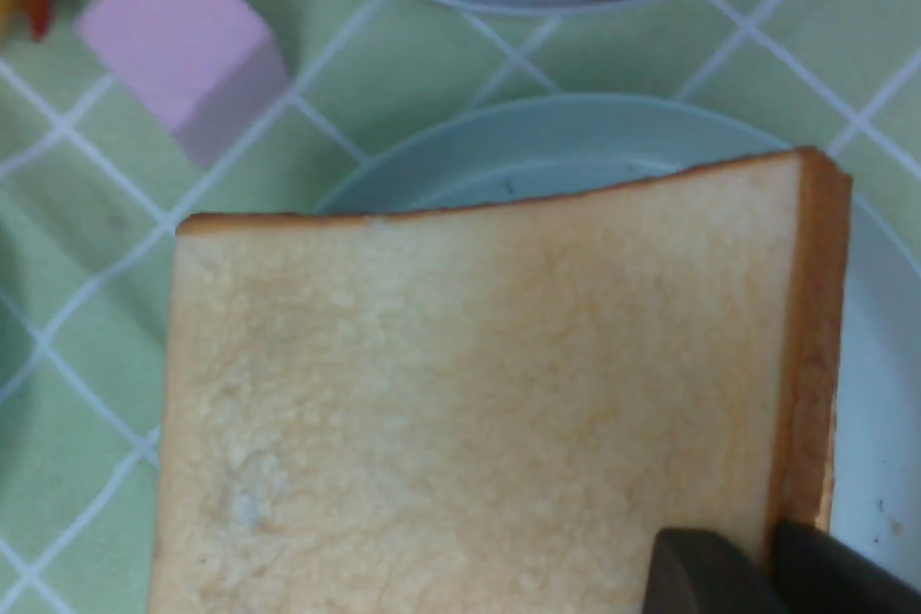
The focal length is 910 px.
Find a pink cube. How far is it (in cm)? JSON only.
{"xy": [184, 56], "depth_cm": 21.7}
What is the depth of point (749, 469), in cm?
11.3
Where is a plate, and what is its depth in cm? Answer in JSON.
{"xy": [893, 400], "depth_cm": 22.9}
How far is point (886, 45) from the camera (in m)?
0.244
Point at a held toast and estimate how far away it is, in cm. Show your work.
Location: (458, 449)
Endpoints: (164, 436), (833, 436)
Apparent size = 833 - 164 = 669 px
Real size ~ 10.2 cm
Depth = focal length * real size / apparent size = 910 * 10.2 / 669 = 13.9 cm
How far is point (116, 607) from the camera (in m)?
0.240
